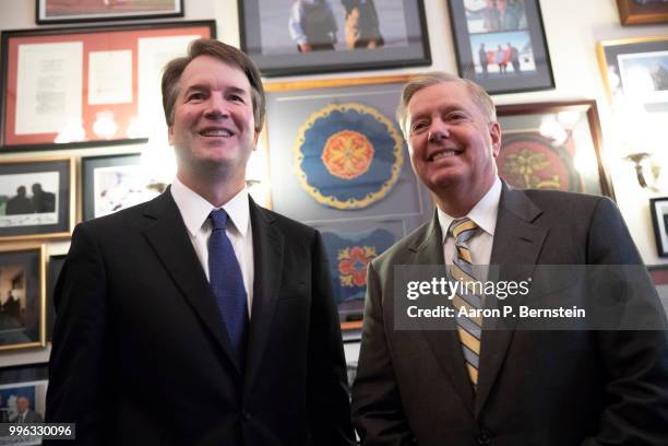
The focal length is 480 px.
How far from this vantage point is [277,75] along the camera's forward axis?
2496mm

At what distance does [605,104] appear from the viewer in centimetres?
255

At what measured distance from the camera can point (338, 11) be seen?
2.60 m

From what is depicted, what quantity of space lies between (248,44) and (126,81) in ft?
2.17

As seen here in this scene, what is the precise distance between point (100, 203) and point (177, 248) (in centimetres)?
134

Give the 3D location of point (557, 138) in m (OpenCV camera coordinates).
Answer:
(1.15, -0.44, 2.46)

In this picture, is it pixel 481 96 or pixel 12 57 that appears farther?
pixel 12 57

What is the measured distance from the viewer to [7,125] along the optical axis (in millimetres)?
2387

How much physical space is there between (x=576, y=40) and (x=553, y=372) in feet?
7.34

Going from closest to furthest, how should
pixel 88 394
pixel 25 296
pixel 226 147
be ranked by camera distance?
pixel 88 394 → pixel 226 147 → pixel 25 296

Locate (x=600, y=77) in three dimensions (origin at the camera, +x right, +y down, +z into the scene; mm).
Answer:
(1445, -789, 2586)

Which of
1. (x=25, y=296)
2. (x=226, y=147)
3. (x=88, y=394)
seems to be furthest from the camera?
(x=25, y=296)

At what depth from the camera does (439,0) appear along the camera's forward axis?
2709mm

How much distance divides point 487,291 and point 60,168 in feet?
6.86

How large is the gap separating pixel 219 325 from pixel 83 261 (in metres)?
0.34

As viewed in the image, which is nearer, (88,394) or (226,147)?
(88,394)

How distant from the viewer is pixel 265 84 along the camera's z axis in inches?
96.7

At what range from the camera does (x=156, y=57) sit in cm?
252

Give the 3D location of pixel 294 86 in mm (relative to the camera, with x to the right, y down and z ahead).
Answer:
(-206, -702, 2467)

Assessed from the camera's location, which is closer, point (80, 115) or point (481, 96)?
point (481, 96)

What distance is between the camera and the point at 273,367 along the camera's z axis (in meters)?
1.15

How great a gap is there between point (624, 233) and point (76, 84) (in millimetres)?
2529

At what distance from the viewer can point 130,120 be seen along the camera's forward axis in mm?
2408
